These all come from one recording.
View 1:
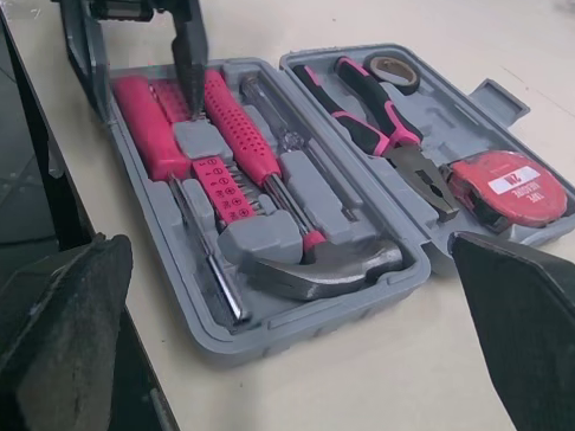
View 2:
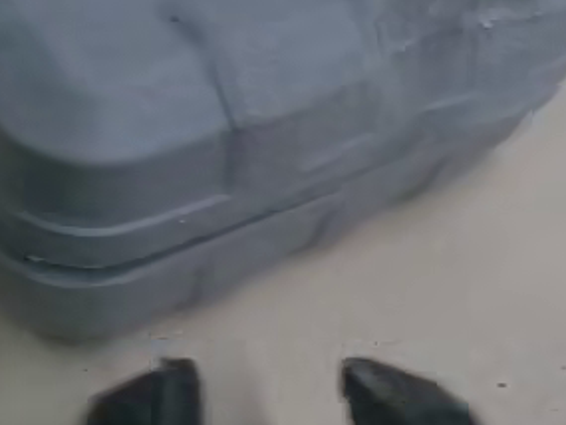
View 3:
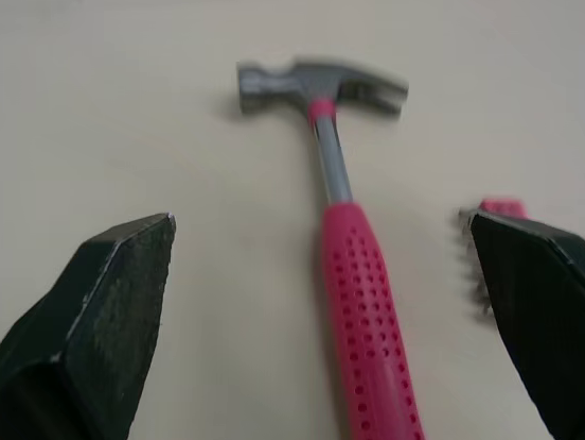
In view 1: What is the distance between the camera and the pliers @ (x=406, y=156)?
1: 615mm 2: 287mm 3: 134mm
2
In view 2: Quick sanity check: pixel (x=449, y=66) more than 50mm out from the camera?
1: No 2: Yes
2
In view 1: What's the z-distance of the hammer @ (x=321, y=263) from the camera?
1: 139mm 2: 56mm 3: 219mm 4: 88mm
3
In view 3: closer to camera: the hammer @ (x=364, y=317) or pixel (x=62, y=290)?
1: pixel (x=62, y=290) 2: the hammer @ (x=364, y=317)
1
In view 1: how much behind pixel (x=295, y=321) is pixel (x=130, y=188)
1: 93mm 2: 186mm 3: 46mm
3
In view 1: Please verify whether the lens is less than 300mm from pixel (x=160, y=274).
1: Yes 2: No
1
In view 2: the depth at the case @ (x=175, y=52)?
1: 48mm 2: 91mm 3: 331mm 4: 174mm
2
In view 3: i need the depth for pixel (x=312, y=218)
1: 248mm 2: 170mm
2
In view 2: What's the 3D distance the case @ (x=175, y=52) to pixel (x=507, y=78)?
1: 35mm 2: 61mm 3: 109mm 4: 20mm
2
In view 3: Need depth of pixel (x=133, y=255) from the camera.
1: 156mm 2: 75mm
2
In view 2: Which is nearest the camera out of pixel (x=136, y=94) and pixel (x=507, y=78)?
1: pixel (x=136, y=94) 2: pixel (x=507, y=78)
1
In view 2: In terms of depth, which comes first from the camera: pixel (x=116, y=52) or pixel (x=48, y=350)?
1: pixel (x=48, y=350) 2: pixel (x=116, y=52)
2
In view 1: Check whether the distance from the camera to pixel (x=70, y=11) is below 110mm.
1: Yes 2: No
2
